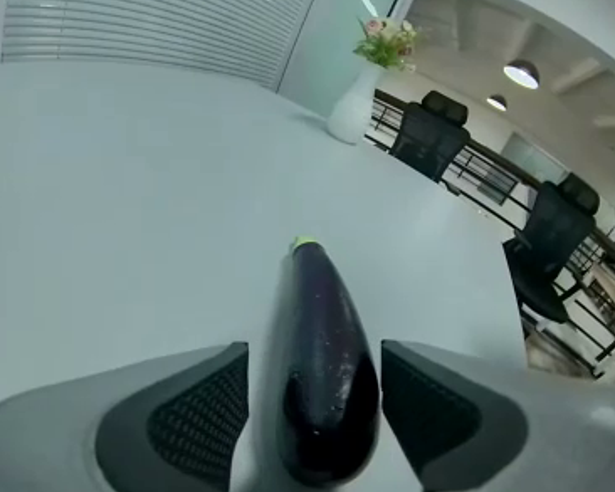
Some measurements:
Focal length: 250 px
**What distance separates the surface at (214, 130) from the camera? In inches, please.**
13.9in

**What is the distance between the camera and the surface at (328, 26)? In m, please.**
1.084m

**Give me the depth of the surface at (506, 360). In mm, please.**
187mm

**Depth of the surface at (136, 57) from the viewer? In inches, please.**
22.4in

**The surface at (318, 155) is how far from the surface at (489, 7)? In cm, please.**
480.4cm

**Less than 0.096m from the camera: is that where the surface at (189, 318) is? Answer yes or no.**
no

